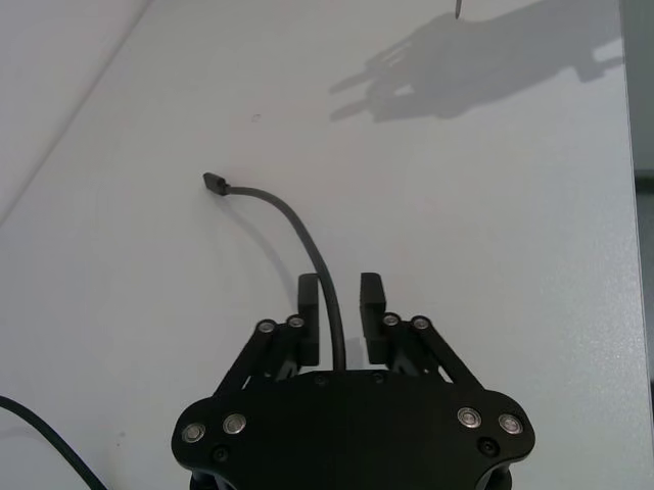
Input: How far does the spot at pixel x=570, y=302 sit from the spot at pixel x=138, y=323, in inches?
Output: ~10.9 in
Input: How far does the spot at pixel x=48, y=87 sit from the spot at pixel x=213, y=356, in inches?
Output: ~17.6 in
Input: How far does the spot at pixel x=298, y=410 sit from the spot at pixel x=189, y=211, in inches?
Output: ~10.6 in
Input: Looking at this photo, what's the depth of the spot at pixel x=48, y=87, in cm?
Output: ~49.3 cm
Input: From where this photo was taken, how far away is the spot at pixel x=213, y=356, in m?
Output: ~0.261 m
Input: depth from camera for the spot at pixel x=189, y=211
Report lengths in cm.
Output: ~33.9 cm
